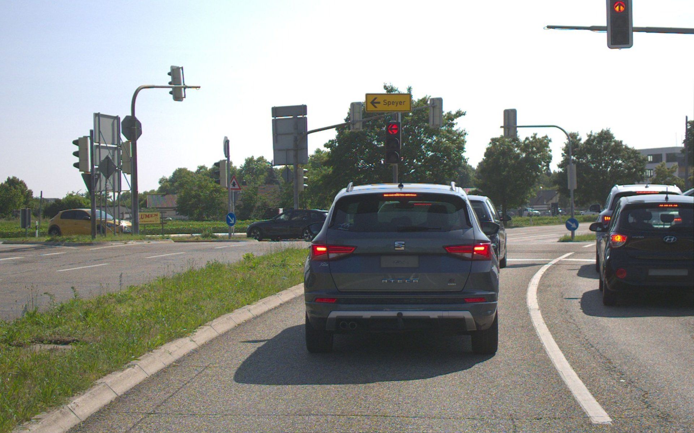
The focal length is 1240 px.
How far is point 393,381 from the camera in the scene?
1003cm

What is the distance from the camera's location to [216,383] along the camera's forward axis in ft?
32.3

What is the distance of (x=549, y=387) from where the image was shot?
9.74m

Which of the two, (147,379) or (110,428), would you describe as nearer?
(110,428)

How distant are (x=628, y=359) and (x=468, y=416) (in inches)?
136

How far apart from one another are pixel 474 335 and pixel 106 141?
31.9 meters

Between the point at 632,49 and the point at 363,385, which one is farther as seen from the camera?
the point at 632,49

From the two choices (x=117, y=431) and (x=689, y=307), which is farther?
(x=689, y=307)

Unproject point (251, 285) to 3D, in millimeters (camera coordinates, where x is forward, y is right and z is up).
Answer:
(17979, -1382, -996)

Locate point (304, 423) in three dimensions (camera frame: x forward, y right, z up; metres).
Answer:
(8.18, -0.28, -1.36)

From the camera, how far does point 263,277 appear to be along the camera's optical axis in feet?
65.4

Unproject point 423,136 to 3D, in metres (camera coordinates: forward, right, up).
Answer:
(74.23, 4.57, 4.77)

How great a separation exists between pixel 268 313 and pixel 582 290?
5968mm

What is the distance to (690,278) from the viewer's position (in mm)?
15941

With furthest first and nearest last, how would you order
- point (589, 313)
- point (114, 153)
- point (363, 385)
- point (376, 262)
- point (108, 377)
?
1. point (114, 153)
2. point (589, 313)
3. point (376, 262)
4. point (363, 385)
5. point (108, 377)

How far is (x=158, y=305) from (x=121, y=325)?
2.23 m

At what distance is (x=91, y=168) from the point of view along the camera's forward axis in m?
40.2

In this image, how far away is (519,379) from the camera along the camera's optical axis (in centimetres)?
1022

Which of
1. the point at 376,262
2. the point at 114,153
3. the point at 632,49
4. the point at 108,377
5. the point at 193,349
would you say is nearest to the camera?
the point at 108,377

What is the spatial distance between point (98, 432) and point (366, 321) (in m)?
3.50

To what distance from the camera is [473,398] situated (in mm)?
9285

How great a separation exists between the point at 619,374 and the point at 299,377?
270 centimetres

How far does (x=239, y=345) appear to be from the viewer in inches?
483
